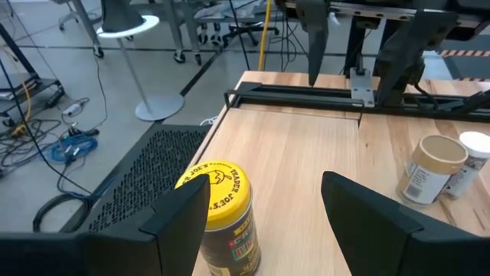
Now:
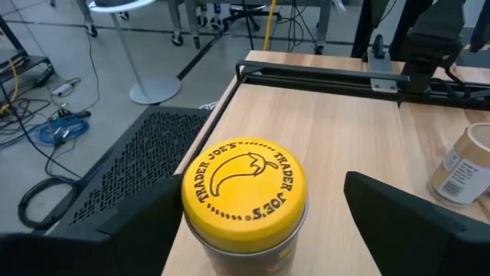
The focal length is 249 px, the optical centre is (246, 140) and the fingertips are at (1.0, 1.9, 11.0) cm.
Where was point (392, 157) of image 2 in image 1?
[347, 167]
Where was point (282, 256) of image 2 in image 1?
[237, 234]
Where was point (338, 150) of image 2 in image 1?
[305, 163]
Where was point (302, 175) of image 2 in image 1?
[246, 183]
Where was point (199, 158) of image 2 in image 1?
[185, 174]
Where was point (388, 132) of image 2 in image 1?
[347, 146]
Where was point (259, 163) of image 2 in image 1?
[220, 176]
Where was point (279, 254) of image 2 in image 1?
[234, 232]
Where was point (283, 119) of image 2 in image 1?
[263, 138]
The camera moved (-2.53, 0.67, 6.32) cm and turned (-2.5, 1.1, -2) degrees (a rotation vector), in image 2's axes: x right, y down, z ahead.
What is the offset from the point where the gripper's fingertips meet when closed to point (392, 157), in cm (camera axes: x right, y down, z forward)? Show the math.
Match in image 1: (347, 167)
Lens distortion: small
Without the rotation = (347, 167) rotated by (2.5, -1.1, 2) degrees = (340, 159)
Disparity in x = 340 - 392 = -52 px
Pixels from centre = 340 - 246 = 94 px
Depth = (focal length * move right - pixels from centre * move ahead) / disparity = (249 * (-2.53) - 94 * 6.32) / (-52) = (-629.97 - 594.08) / (-52) = -1224.05 / (-52) = 23.5 cm
Right of the camera = (x - centre x) * depth / focal length = (392 - 246) * 23.5 / 249 = 13.8 cm
Down from the camera = (y - centre y) * depth / focal length = (157 - 140) * 23.5 / 249 = 1.6 cm
From the fingertips = (right, down, depth) - fingertips = (13.8, 1.6, 23.5) - (1.0, 1.9, 11.0) = (12.8, -0.3, 12.5) cm
Would closing now pinch that exact spot? no
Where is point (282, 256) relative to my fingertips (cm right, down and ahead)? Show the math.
Match in image 1: (237, 234)
Lens distortion: small
Without the rotation = (237, 234) rotated by (2.5, -1.1, 2) degrees = (229, 221)
Disparity in x = 229 - 282 = -53 px
Pixels from centre = 229 - 246 = -17 px
Depth = (focal length * move right - pixels from centre * move ahead) / disparity = (249 * (-2.53) - (-17) * 6.32) / (-53) = (-629.97 - (-107.44)) / (-53) = -522.53 / (-53) = 9.9 cm
Right of the camera = (x - centre x) * depth / focal length = (282 - 246) * 9.9 / 249 = 1.4 cm
Down from the camera = (y - centre y) * depth / focal length = (256 - 140) * 9.9 / 249 = 4.6 cm
From the fingertips = (right, down, depth) - fingertips = (1.4, 4.6, 9.9) - (1.0, 1.9, 11.0) = (0.4, 2.7, -1.1) cm
Would closing now pinch that exact spot? no
